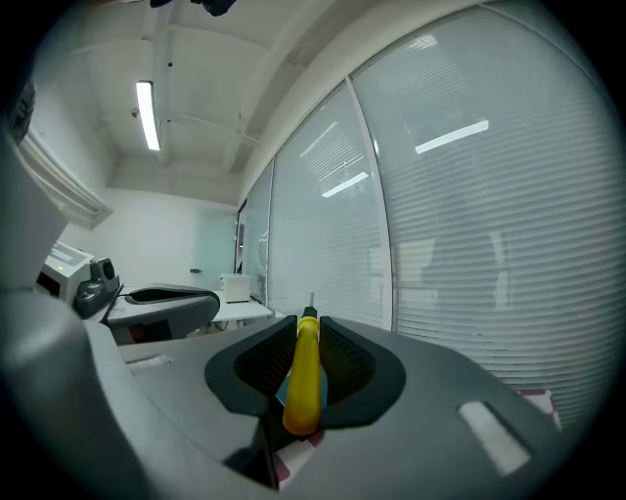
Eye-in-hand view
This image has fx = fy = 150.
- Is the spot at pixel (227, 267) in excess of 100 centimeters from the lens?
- Yes.
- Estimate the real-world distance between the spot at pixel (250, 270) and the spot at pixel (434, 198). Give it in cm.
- Approximately 177.1 centimeters.
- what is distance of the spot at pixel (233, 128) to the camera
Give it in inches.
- Its depth is about 72.3 inches.
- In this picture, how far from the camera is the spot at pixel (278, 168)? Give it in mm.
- 1309 millimeters from the camera.
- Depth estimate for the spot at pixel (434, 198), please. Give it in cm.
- Somewhere near 35.9 centimeters.
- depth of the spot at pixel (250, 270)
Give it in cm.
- Looks like 167.1 centimeters.
